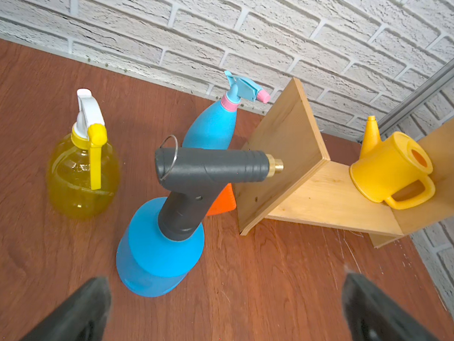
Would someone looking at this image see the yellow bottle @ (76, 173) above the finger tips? yes
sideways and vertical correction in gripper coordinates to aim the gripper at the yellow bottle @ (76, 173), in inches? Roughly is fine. left 7 / down 3
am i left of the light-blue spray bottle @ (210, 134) no
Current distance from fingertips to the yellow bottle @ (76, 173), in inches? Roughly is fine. 11
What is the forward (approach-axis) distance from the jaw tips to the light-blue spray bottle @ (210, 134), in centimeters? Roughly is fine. 33
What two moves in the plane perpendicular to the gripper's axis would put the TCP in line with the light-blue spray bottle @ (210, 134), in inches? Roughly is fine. left 1 / down 4
